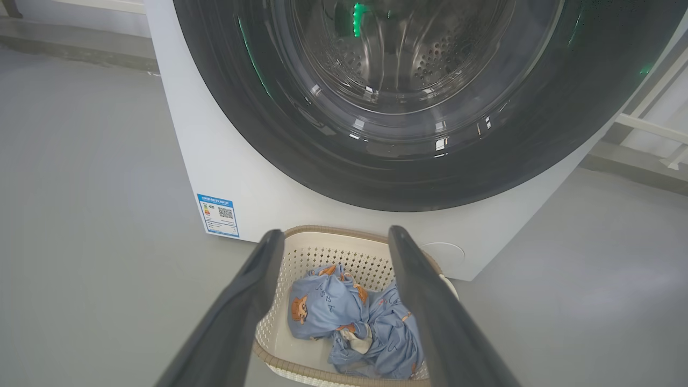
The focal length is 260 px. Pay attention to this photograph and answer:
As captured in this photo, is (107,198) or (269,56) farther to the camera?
(107,198)

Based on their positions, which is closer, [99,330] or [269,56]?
[269,56]

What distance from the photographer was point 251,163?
0.414 meters

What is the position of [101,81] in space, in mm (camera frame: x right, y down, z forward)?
(-920, -402, 977)

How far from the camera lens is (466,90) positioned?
1.109 ft

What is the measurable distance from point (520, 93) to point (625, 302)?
695 millimetres

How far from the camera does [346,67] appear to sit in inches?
14.02

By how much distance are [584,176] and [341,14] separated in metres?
1.267

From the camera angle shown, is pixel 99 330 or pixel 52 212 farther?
pixel 52 212

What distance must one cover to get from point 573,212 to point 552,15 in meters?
0.861

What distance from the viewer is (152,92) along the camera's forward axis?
0.988m

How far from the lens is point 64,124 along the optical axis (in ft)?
2.446

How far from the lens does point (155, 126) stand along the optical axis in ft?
2.708

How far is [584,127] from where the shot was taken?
275 mm

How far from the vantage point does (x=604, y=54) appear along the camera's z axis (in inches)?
9.53

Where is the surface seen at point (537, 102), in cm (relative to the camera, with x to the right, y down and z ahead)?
(21.5, -9.3, 29.0)

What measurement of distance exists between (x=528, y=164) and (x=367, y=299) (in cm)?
30.8

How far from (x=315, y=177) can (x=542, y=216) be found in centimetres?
78.9

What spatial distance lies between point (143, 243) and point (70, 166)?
0.349 m

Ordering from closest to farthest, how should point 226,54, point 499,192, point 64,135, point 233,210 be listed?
1. point 226,54
2. point 499,192
3. point 233,210
4. point 64,135

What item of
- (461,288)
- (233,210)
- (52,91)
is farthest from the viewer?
(52,91)

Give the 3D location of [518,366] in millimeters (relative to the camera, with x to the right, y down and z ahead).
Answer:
(314, 321, 463)

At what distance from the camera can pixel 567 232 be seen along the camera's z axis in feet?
2.550
